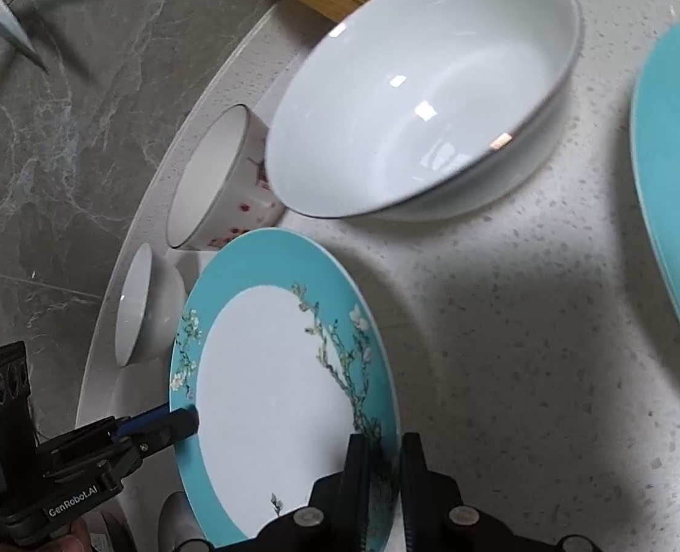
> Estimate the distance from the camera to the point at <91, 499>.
~6.8 in
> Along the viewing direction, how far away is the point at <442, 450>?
~6.1 in
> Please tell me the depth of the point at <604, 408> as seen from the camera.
~4.5 in
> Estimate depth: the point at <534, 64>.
~7.4 in
